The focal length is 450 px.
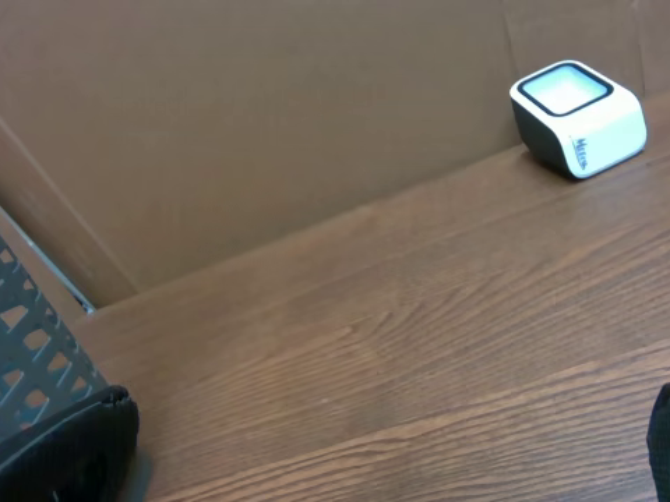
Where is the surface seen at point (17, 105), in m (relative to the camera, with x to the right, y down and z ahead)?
(-0.416, -0.192, 0.637)

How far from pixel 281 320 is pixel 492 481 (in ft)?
0.920

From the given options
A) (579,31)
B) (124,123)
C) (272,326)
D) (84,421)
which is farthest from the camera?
(124,123)

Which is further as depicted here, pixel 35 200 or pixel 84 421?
pixel 35 200

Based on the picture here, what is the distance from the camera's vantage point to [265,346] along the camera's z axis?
0.445m

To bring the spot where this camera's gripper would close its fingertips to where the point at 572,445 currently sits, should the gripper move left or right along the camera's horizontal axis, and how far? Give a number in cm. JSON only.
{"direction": "right", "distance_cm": 12.0}

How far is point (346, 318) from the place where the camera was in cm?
42.5

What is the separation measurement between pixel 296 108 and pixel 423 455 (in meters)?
0.459

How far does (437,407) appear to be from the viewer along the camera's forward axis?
293mm

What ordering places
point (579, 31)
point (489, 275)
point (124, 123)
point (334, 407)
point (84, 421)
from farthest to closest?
point (124, 123) → point (579, 31) → point (489, 275) → point (334, 407) → point (84, 421)

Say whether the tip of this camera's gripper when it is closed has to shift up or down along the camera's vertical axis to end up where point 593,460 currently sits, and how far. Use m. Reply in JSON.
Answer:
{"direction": "down", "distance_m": 0.075}

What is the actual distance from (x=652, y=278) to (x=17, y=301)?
41.5 cm

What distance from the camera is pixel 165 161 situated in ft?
2.149

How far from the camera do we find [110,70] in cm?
59.7

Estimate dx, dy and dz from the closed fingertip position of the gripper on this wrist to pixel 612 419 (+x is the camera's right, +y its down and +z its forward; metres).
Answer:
(0.046, -0.001, -0.010)

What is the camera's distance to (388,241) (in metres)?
0.513

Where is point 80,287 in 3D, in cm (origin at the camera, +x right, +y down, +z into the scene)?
(-42.4, 6.2, 80.0)

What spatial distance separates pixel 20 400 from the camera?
0.268 metres

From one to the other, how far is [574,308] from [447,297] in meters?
0.106

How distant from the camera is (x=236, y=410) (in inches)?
15.12

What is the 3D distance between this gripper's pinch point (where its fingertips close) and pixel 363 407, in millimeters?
242

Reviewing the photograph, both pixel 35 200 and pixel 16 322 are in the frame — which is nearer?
pixel 16 322

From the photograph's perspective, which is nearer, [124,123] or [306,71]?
[306,71]

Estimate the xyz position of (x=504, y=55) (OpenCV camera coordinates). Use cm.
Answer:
(20.6, -23.8, 53.2)

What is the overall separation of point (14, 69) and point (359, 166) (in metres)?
0.453

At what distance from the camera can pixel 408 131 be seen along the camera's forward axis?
0.593 metres

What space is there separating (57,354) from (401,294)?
0.879 feet
